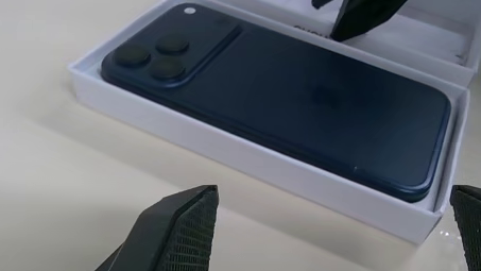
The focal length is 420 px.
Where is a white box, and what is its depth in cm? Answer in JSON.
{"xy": [411, 222], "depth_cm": 16.4}
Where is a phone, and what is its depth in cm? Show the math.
Position in the image: (208, 80)
Endpoints: (134, 35), (439, 152)
Span in pixels = sqrt((439 - 134)^2 + (152 - 35)^2) = 327 px
Real span: about 15.5 cm
Distance = focal length * real span / span in pixels = 420 * 15.5 / 327 = 19.9 cm
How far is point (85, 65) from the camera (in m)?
0.191
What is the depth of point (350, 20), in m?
0.227
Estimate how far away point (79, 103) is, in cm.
19.2
